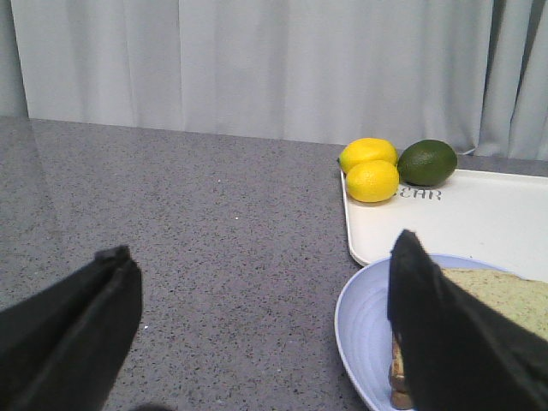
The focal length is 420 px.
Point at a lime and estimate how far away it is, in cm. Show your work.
Position in the image: (429, 162)
Edge pixels: (398, 163), (457, 163)
Apparent size = 457 - 398 = 59 px
Real size ≈ 8.0 cm
Depth = focal length · real size / apparent size = 420 · 8.0 / 59 = 56.9 cm
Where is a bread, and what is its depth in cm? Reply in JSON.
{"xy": [504, 295], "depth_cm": 34.3}
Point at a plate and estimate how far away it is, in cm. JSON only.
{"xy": [368, 317], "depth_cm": 37.8}
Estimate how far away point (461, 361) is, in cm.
7.9
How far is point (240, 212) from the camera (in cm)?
53.5
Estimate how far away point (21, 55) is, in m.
0.74
